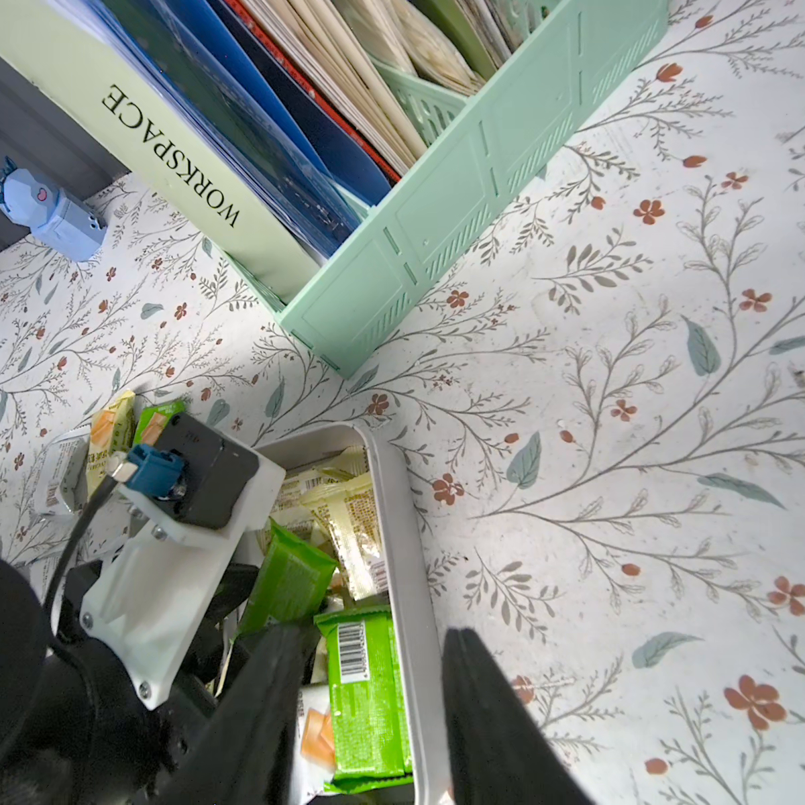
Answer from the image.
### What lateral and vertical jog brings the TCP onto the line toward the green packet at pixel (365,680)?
Just 0.6 cm to the left and 12.9 cm down.

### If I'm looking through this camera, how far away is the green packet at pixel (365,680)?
22.2 cm from the camera.

